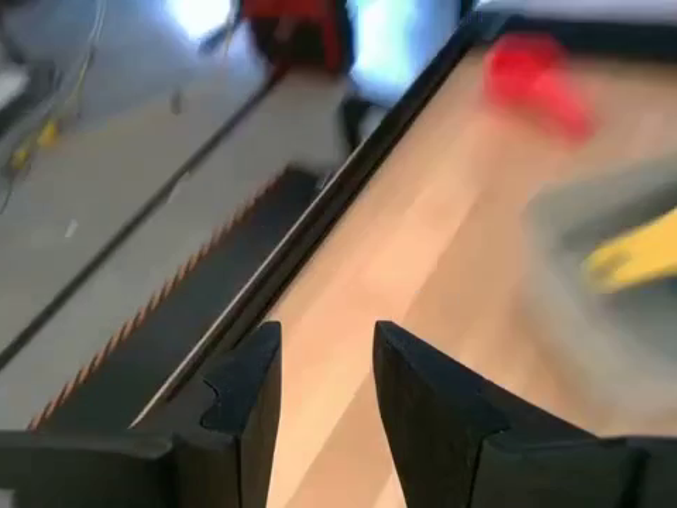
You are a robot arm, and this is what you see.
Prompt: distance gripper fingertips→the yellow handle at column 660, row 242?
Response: Approximately 27.5 centimetres.

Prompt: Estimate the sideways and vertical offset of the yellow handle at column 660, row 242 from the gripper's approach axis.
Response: 21.8 centimetres right and 2.8 centimetres down.

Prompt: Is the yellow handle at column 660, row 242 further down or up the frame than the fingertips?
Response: Up.

